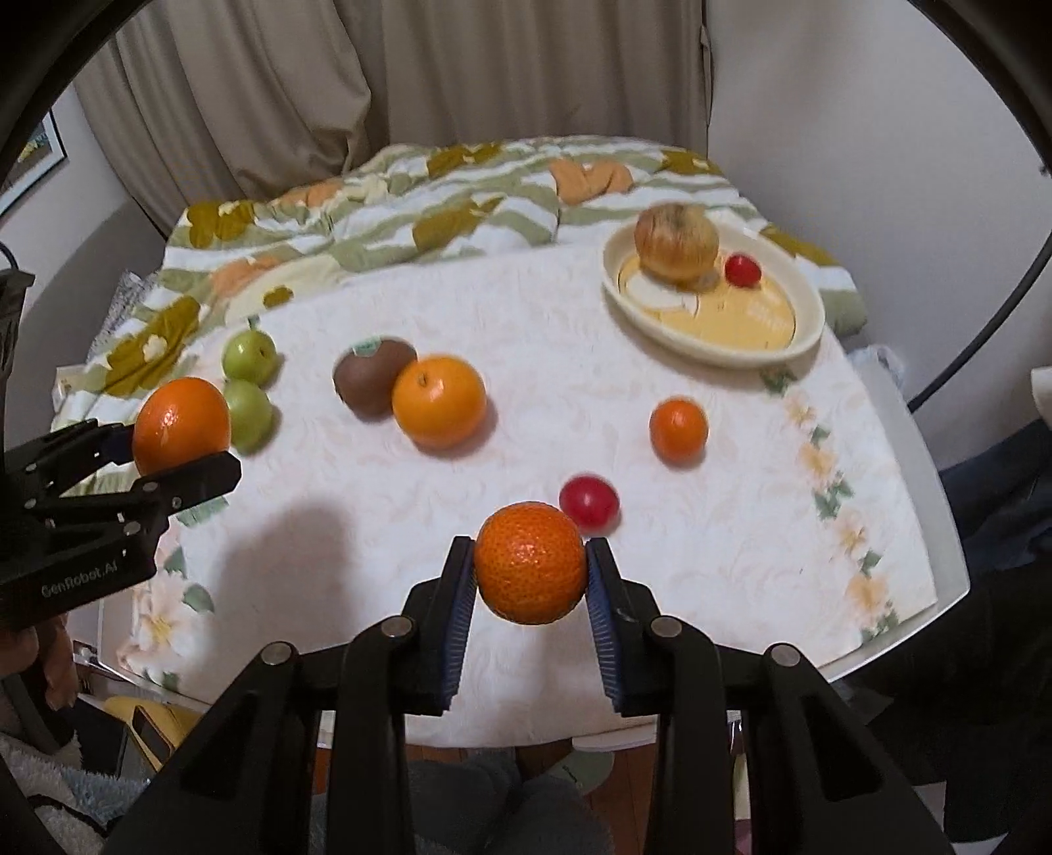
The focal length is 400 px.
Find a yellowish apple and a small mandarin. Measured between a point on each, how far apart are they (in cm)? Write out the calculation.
Yellowish apple: pixel (676, 242), depth ≈ 27.0 cm
Small mandarin: pixel (530, 569), depth ≈ 10.2 cm
Difference across the image ≈ 22.5 cm
Depth difference = 27.0 - 10.2 = 16.8 cm
Straight-line distance = sqrt(difference across the image^2 + depth difference^2) = sqrt(22.5^2 + 16.8^2) = 28.1 cm
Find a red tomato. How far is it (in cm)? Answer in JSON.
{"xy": [743, 270], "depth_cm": 29.5}
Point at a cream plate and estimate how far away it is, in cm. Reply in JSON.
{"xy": [806, 329], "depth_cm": 25.8}
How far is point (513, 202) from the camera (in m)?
0.671
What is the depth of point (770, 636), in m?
0.178
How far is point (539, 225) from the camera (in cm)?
66.1
